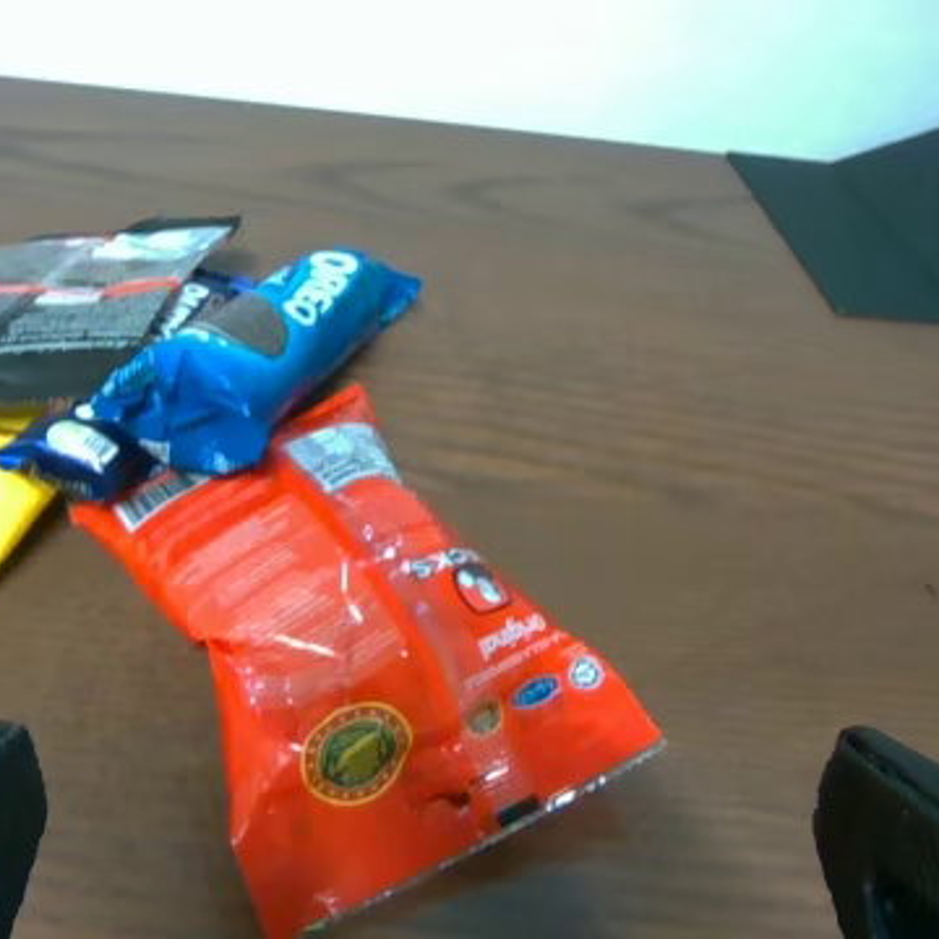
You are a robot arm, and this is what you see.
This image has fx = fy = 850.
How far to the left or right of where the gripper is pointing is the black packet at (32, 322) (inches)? Left: 5.4 inches.
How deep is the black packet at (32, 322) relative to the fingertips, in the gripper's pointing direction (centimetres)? 21.6 centimetres.
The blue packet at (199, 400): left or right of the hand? Left.
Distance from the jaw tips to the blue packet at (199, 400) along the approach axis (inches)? 6.5 inches.
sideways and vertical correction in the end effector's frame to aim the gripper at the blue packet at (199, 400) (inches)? Left: 2.6 inches and down: 0.8 inches.
